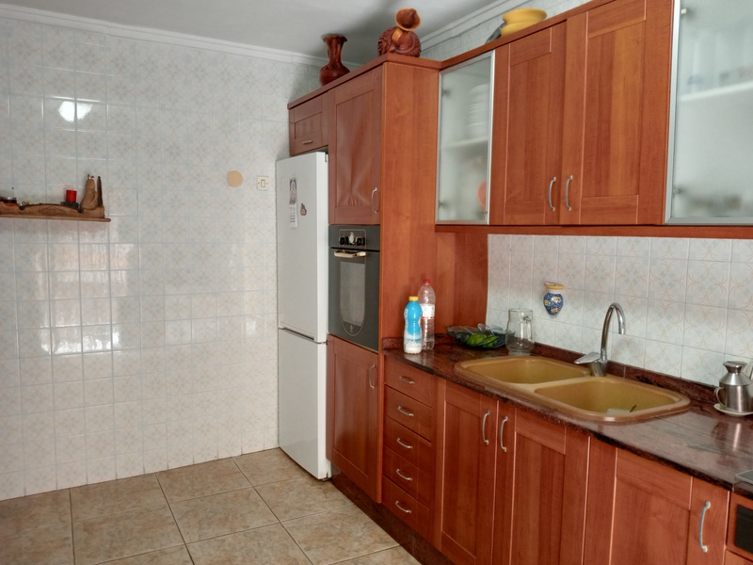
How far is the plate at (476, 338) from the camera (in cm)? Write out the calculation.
Opposite edges: (448, 334), (505, 334)
Physical size ≈ 27.0 cm
Size in pixels = 505 − 448 = 57 px
Focal length ≈ 610 px
Distance from the camera = focal length × physical size / size in pixels = 610 × 27.0 / 57 = 288.9 cm
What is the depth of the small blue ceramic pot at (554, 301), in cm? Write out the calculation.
Opposite edges: (555, 283), (551, 316)
Physical size ≈ 14.0 cm
Size in pixels = √((555 − 551)² + (316 − 283)²) = 33 px
Distance from the camera = focal length × physical size / size in pixels = 610 × 14.0 / 33 = 258.8 cm
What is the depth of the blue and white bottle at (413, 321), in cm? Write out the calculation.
Opposite edges: (412, 295), (412, 354)
Physical size ≈ 26.0 cm
Size in pixels = 354 − 295 = 59 px
Distance from the camera = focal length × physical size / size in pixels = 610 × 26.0 / 59 = 268.8 cm
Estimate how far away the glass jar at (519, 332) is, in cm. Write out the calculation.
Opposite edges: (519, 308), (519, 355)
Physical size ≈ 20.5 cm
Size in pixels = 355 − 308 = 47 px
Distance from the camera = focal length × physical size / size in pixels = 610 × 20.5 / 47 = 266.1 cm
